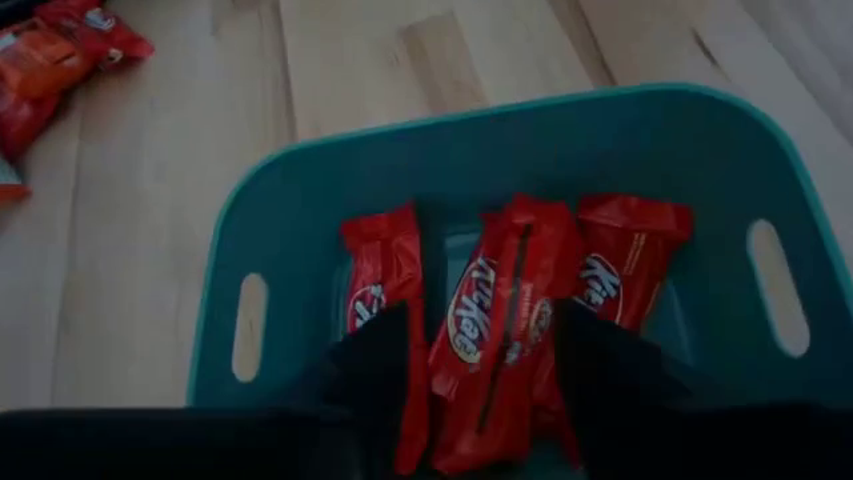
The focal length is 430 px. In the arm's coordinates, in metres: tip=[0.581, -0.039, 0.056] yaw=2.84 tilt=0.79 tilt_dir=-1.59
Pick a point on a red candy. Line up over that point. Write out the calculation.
Red candy: at (467, 348)
Spot straight below the gripper: (488, 332)
Gap right in the image ≈ -0.009 m
Gap up in the image ≈ -0.003 m
Image right, in the arm's axes = (cos(yaw), sin(yaw)) = (cos(2.84), sin(2.84)) = (-0.955, 0.297)
Image up, in the arm's axes = (-sin(yaw), cos(yaw)) = (-0.297, -0.955)
Move = gap right · image right + gap up · image up = -0.009 · (-0.955, 0.297) + (-0.003) · (-0.297, -0.955) = (0.009, 0.000) m
Target = tip + move = (0.581, -0.039) + (0.009, 0.000) = (0.590, -0.039) m
Length of the move = √(0.009² + 0.000²) = 0.009 m
Already lined up (within 0.02 m)? 0.009 < 0.02, so yes
